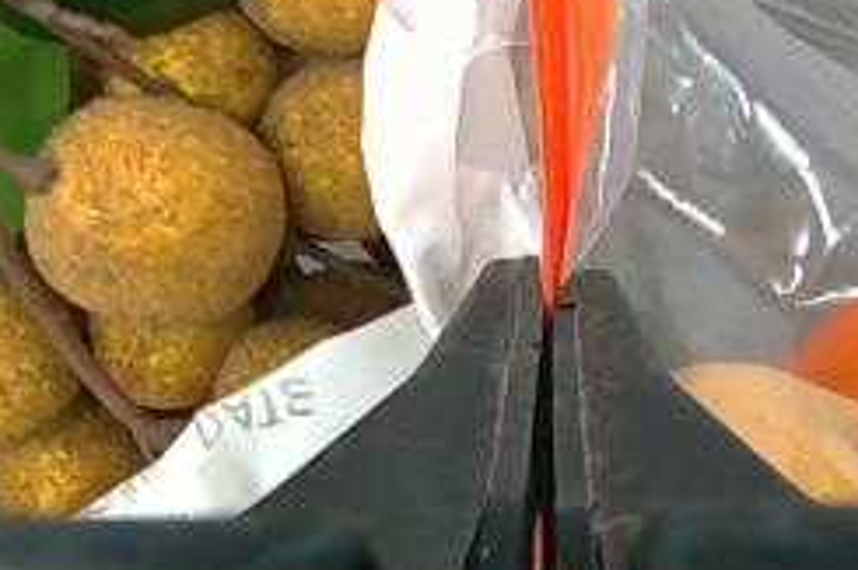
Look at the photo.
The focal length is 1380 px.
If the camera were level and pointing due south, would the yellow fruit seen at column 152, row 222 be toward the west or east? east
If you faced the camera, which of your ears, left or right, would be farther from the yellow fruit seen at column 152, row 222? left
